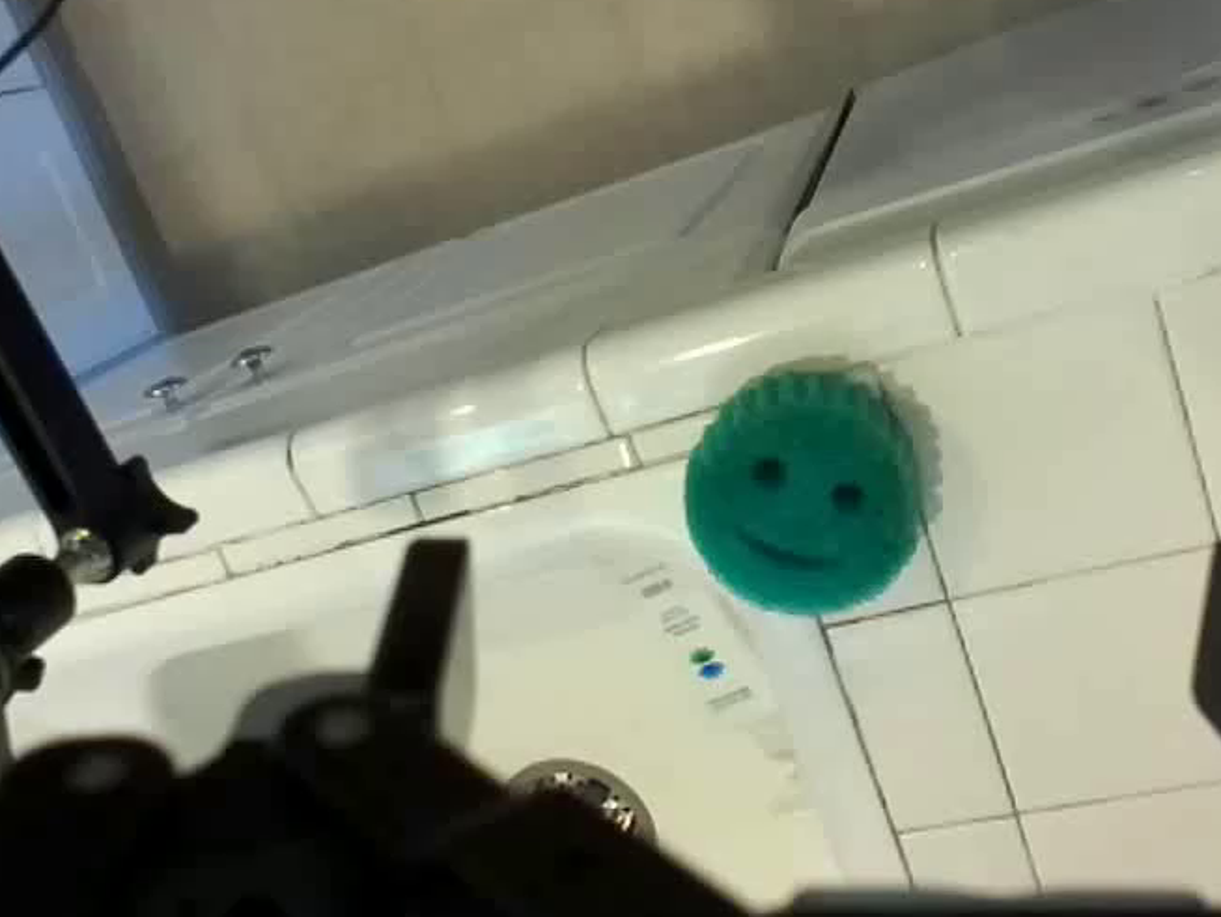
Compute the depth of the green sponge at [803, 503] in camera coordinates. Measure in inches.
22.0 in
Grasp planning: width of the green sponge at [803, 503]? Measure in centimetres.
9.4 cm
